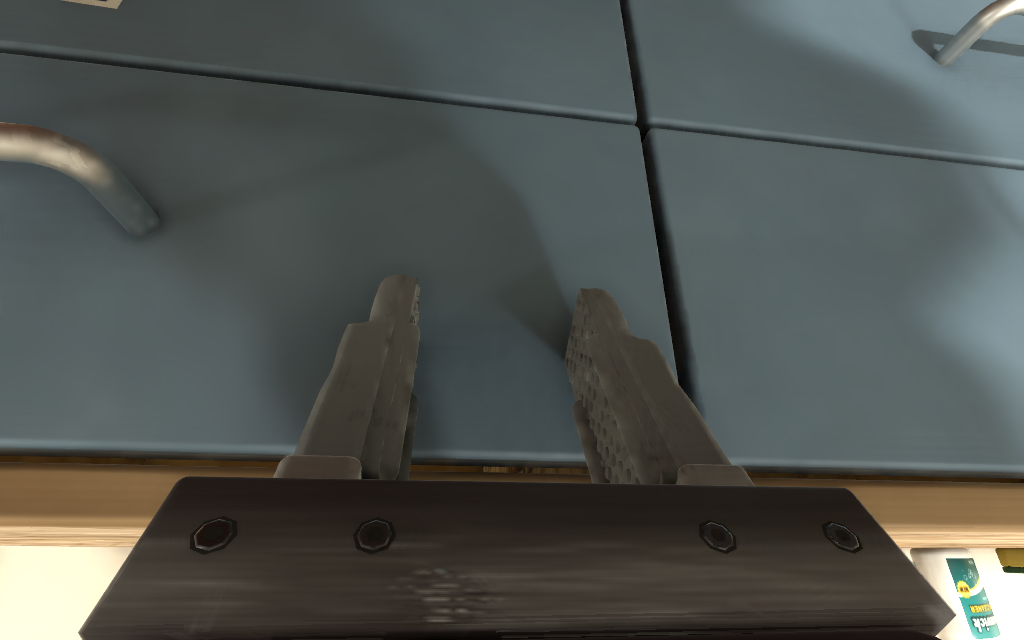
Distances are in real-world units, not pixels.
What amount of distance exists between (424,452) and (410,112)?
139mm

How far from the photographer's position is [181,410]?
0.140m

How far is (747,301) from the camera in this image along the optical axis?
0.606 feet

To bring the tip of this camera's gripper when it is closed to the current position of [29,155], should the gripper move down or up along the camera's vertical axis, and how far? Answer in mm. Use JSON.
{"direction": "up", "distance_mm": 44}

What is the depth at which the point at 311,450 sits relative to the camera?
0.080 meters

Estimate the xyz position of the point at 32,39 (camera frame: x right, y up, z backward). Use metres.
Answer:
(-0.188, 0.110, -0.191)

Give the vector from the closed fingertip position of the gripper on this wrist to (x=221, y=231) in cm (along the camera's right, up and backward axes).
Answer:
(-9.4, 3.1, -1.3)

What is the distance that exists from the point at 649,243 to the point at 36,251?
0.683 feet

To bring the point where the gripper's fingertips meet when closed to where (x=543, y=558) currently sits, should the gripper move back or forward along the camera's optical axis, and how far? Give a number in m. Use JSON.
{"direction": "back", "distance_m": 0.096}

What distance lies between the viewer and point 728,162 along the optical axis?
0.216 meters

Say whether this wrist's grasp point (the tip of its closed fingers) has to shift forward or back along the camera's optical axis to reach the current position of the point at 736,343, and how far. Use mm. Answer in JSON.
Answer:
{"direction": "forward", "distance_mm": 22}

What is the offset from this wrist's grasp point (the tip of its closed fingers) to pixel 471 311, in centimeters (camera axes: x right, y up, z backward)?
(-0.9, 0.3, -1.3)

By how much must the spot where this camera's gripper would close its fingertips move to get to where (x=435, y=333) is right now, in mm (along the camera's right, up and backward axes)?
(-20, -4, -8)

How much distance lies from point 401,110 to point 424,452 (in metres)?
0.140

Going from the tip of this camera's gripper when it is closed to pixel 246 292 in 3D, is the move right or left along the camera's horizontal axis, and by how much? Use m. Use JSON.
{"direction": "left", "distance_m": 0.081}

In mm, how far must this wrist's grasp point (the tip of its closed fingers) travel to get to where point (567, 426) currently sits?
40

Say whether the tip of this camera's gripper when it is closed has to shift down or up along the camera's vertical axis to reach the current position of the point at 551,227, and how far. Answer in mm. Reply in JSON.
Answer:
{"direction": "up", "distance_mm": 36}

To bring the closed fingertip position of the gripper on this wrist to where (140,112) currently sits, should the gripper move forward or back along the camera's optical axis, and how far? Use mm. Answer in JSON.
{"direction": "forward", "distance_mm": 29}

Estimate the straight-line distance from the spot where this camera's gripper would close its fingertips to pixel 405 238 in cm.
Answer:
5.0

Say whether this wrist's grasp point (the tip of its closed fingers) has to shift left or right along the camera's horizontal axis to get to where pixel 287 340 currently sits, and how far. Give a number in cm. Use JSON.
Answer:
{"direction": "left", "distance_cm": 6.6}
